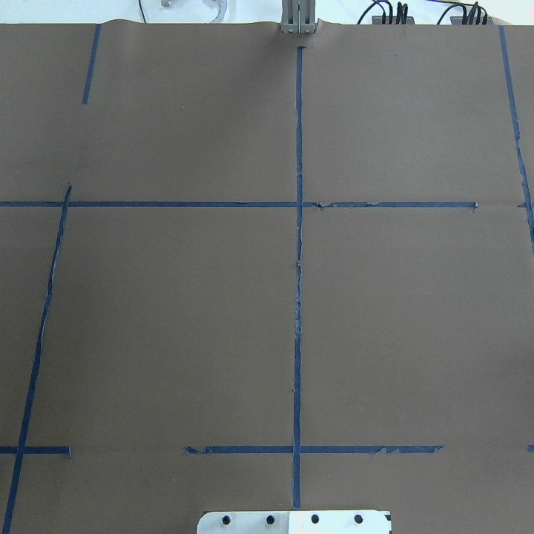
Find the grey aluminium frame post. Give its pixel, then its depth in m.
(297, 16), 0.994 m
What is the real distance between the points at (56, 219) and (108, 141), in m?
0.170
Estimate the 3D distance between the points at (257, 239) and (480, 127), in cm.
46.3
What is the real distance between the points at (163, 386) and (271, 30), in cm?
70.6
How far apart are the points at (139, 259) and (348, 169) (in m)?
0.392
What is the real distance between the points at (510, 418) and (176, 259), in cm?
58.0
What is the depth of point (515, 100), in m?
0.976
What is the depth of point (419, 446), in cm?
75.9
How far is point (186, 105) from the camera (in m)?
0.969
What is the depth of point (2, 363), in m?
0.793
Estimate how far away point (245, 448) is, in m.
0.758
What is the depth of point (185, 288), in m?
0.843
